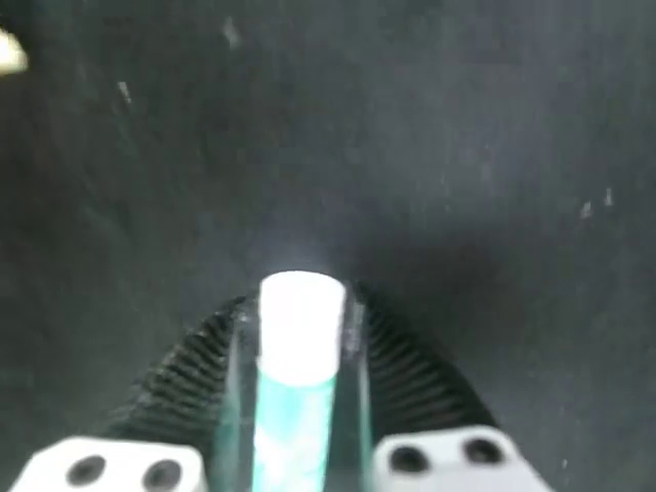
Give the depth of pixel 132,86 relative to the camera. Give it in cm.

Pixel 132,86 sits about 10.5 centimetres away.

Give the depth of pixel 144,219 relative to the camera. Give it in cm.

Pixel 144,219 sits about 11.9 centimetres away.

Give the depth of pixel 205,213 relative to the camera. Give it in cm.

Pixel 205,213 sits about 11.7 centimetres away.

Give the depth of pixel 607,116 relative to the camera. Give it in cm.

Pixel 607,116 sits about 9.9 centimetres away.

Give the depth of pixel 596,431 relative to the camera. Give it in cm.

Pixel 596,431 sits about 13.9 centimetres away.

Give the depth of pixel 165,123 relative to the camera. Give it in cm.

Pixel 165,123 sits about 10.8 centimetres away.

